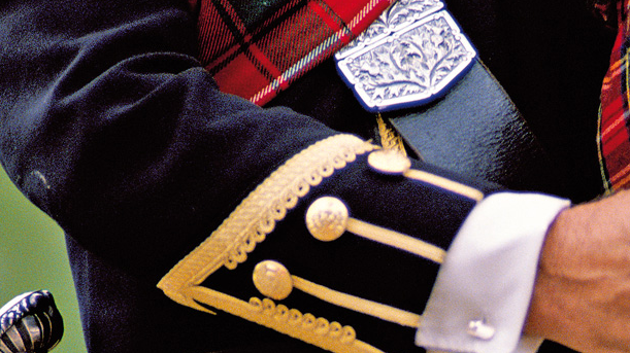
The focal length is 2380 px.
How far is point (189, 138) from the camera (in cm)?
143.9
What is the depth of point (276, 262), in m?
1.443
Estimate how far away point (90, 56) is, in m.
1.463
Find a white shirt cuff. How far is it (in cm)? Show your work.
Pixel: (490, 280)
Edges: (461, 351), (525, 193)
Span in pixels = √((525 − 461)² + (351 − 193)²) = 170 px
True span ≈ 10.2 cm
Depth = focal length × true span ÷ span in pixels = 2380 × 10.2 ÷ 170 = 142.8 cm
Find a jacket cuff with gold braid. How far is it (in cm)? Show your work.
Pixel: (331, 252)
Edges: (164, 291), (482, 197)
Span in pixels = √((482 − 164)² + (291 − 197)²) = 332 px
True span ≈ 20.1 cm
Depth = focal length × true span ÷ span in pixels = 2380 × 20.1 ÷ 332 = 144.1 cm
